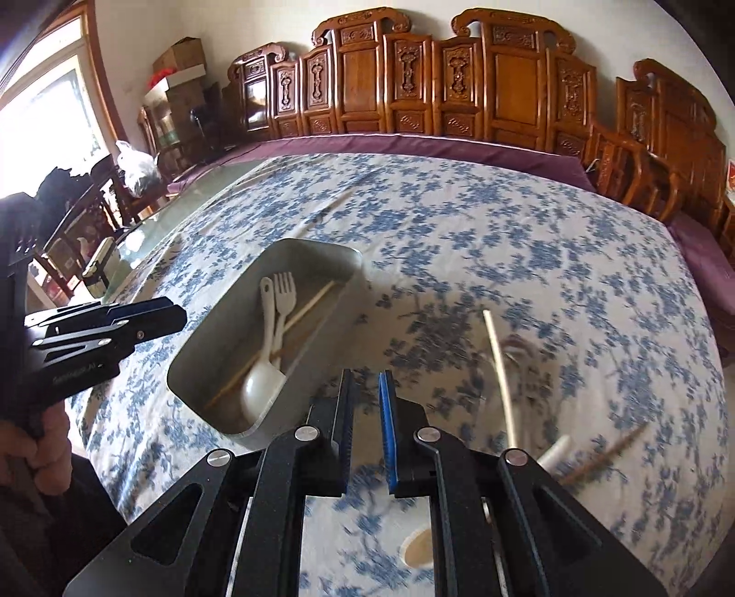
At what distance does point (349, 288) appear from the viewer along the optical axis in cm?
24.7

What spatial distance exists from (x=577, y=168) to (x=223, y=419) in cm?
119.7

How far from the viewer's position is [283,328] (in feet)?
0.926

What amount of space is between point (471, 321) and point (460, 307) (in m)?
0.020

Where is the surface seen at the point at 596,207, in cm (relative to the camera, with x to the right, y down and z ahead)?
(44.1, -19.7, 38.2)

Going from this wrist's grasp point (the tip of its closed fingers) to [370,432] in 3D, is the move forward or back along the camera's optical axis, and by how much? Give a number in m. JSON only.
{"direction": "forward", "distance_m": 0.083}

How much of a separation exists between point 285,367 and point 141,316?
0.150 meters

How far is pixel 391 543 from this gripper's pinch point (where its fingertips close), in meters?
0.133

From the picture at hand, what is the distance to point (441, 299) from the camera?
0.291 meters

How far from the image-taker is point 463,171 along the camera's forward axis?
49.1 cm

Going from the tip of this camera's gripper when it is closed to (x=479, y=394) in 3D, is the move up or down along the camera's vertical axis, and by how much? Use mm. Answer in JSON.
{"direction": "down", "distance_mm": 35}

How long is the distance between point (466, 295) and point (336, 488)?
259 millimetres

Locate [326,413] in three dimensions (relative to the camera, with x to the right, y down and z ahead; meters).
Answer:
(-0.014, 0.036, 0.092)

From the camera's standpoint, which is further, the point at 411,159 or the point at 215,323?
the point at 411,159

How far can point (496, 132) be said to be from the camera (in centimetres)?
89.4

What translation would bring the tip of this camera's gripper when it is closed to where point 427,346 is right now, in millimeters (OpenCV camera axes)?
(56, -3, 127)

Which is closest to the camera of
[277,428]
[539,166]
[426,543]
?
[426,543]

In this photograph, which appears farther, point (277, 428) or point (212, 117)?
point (212, 117)

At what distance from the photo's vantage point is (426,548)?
0.439 feet

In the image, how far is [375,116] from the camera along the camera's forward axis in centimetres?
108.7

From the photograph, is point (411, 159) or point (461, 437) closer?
point (461, 437)

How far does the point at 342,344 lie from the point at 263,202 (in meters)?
0.395

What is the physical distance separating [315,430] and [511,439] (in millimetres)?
175

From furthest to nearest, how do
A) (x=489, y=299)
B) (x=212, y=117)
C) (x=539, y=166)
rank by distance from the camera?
1. (x=212, y=117)
2. (x=539, y=166)
3. (x=489, y=299)

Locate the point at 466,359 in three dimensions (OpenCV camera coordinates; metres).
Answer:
(0.090, 0.044, 0.241)

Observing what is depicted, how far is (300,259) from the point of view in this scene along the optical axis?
1.048ft

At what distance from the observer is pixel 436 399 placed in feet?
0.728
